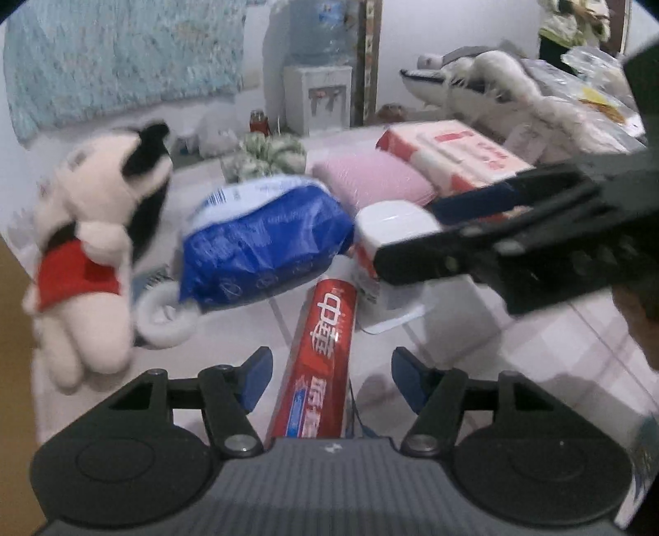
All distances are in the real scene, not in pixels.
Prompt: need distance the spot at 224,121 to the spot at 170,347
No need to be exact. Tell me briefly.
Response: ~147 cm

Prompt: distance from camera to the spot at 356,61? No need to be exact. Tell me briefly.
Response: 124 cm.

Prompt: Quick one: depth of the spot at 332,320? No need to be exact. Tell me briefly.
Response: Maybe 16 cm.

